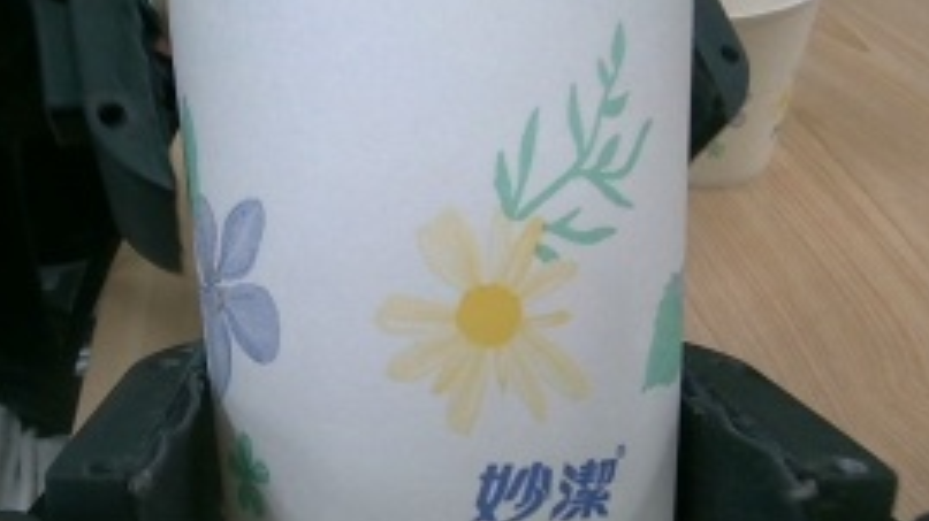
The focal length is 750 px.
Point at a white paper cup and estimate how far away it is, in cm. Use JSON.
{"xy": [436, 87], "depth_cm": 6.5}
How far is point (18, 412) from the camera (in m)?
0.355
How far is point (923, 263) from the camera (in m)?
0.273
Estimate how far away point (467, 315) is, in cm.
6.9
